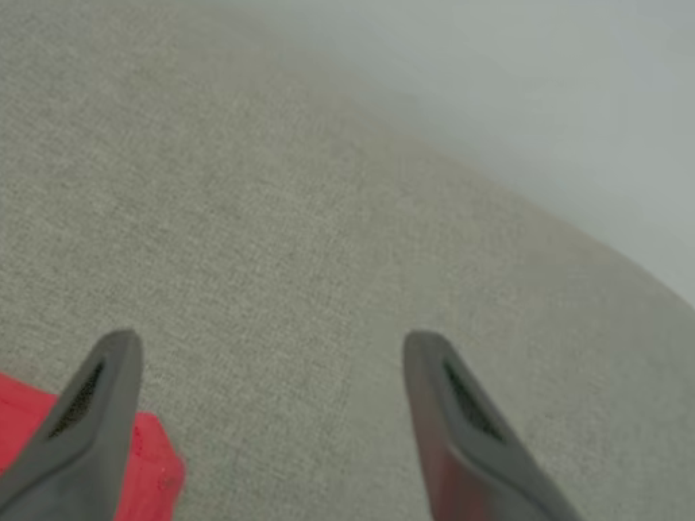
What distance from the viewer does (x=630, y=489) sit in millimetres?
333

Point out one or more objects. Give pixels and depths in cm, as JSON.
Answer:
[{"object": "plain pale wall", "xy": [614, 35], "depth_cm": 47.3}]

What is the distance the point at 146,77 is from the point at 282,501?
21.1 cm

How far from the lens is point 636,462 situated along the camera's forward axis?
344 mm

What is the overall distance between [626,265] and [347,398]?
0.25 meters

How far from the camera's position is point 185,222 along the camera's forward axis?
0.29 m

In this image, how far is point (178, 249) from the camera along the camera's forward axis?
27.8 cm

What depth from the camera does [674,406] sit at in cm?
38.1

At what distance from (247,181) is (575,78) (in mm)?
292

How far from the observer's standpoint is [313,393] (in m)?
0.27

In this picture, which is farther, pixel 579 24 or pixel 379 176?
pixel 579 24

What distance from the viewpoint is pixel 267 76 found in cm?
36.9

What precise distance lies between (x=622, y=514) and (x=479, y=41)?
33.0 cm

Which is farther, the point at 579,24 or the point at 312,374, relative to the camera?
the point at 579,24

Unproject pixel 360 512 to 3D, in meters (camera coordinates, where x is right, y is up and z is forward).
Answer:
(0.005, -0.099, 0.258)

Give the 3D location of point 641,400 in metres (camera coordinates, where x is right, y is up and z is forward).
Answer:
(0.154, -0.075, 0.369)

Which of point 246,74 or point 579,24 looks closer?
point 246,74

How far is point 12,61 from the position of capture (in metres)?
0.29
